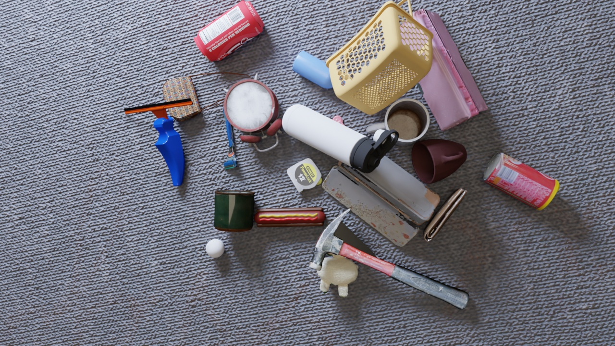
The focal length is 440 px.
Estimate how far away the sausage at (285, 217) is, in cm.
94.3
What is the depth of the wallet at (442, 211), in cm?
86.7
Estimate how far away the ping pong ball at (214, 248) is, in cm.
96.6
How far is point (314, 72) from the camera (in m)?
0.905
